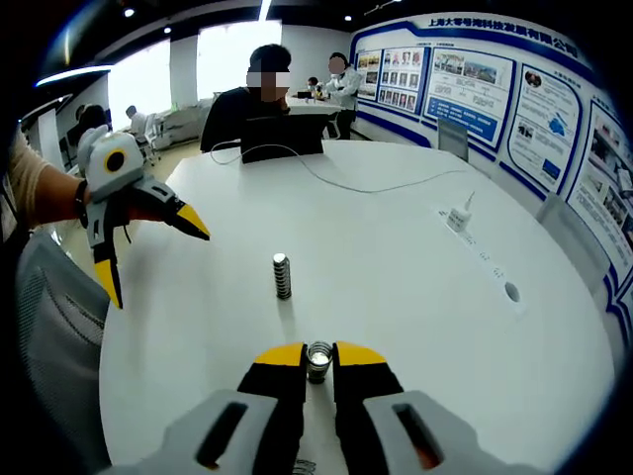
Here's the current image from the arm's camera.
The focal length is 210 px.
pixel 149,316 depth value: 17.1 centimetres
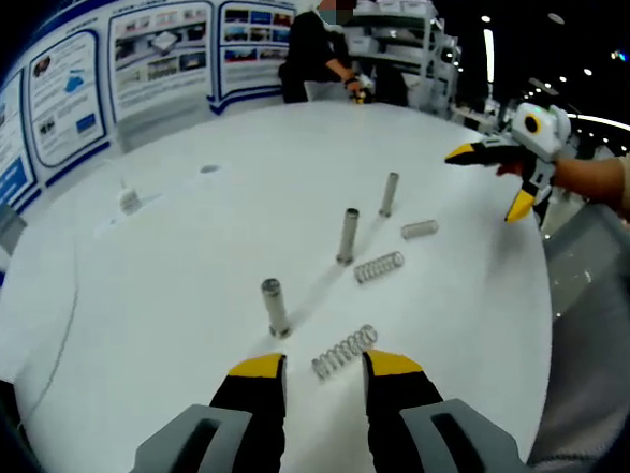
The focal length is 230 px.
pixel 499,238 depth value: 26.1 centimetres
